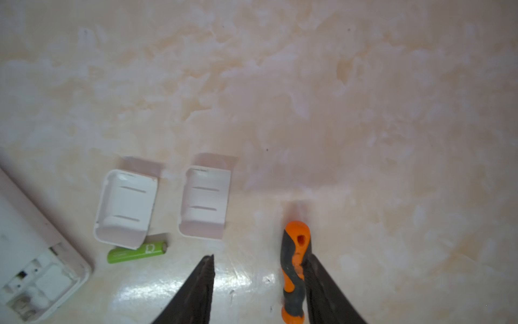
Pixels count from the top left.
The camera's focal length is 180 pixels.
How far must the end effector travel sideways and vertically to aim directly at the screwdriver? Use centimeters. Reply in plain English.
Move the gripper 3.0 cm to the right and 4.6 cm down.
does the gripper need to shift left to line up with the green battery
Answer yes or no.
Yes
Tell me the distance from the viewpoint to the screwdriver. Use centimeters. Reply in plain English.
Roughly 14.1 cm.
Quick check: fingertips to the green battery, along the approach axis, how far? Use centimeters. Reply in plain English.
Roughly 3.9 cm ahead of the tips.
